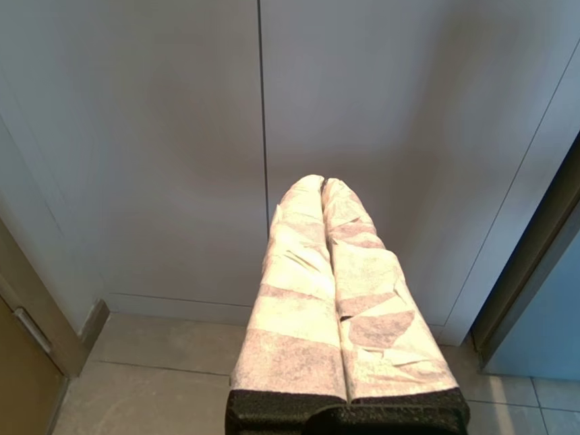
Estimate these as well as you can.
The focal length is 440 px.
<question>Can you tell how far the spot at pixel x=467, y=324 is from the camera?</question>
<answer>113.9 centimeters.</answer>
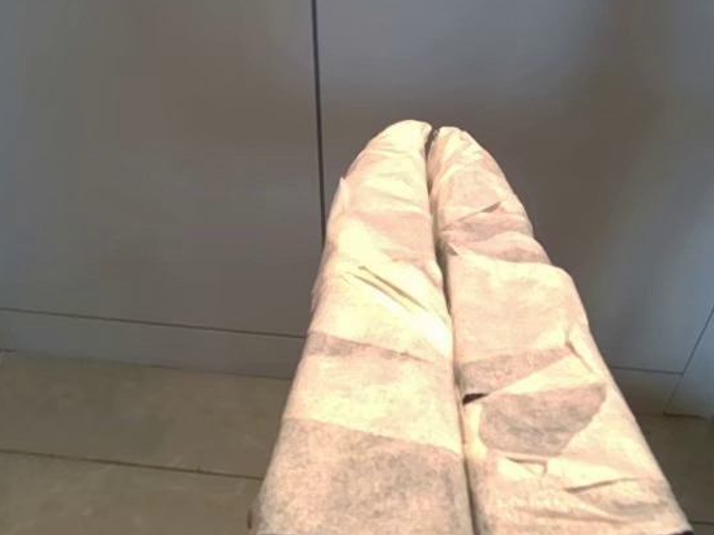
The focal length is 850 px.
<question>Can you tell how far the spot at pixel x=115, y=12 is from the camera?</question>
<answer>77.9 centimeters.</answer>
